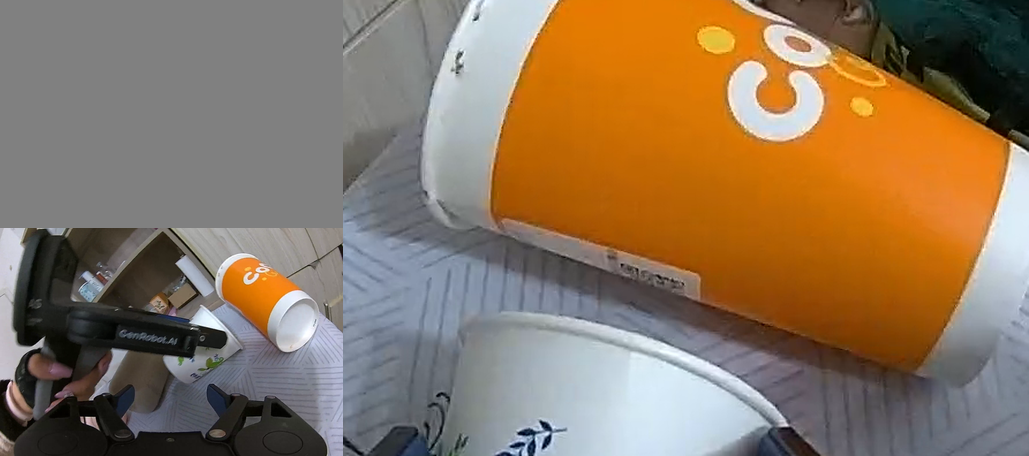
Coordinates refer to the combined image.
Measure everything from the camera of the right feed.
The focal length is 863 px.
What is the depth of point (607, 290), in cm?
23.3
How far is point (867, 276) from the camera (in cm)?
17.3
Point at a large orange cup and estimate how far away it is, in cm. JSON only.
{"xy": [749, 159], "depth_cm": 17.5}
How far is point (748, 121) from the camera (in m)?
0.17
